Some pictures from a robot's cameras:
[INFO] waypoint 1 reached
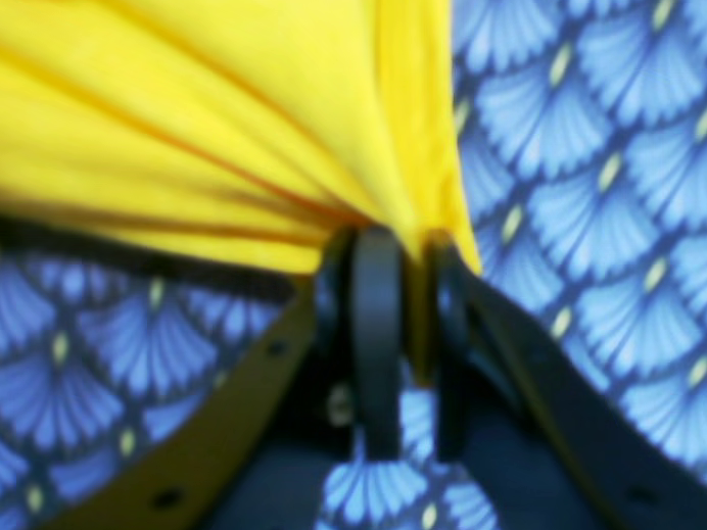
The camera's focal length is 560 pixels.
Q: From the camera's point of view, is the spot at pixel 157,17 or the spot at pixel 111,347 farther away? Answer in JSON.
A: {"value": "spot at pixel 111,347"}
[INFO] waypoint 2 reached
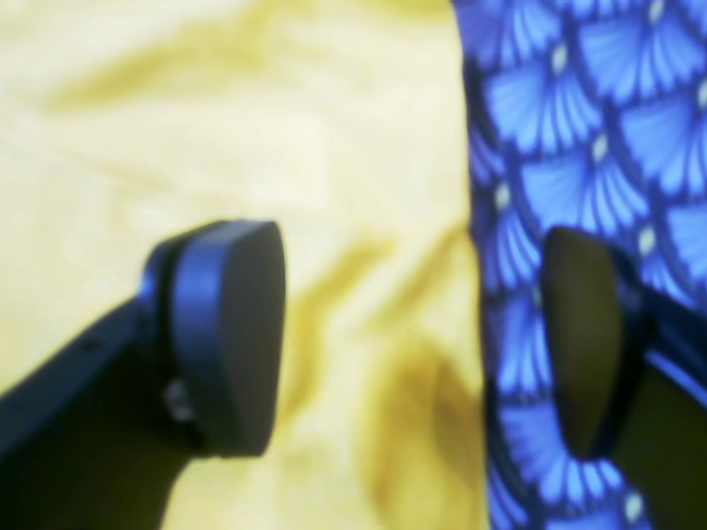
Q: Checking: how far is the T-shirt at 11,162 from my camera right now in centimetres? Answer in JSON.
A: {"value_cm": 17.7}
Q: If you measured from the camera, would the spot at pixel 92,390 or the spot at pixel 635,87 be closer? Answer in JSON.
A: {"value": "spot at pixel 92,390"}
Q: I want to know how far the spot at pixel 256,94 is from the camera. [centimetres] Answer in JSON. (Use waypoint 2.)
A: {"value_cm": 16.3}
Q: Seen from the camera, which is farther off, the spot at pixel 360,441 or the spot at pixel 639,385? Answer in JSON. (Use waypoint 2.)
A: {"value": "spot at pixel 360,441"}
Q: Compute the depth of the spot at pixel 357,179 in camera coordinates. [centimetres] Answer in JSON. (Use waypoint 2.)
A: {"value_cm": 15.1}
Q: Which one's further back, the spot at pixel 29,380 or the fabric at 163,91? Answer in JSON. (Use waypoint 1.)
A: {"value": "spot at pixel 29,380"}
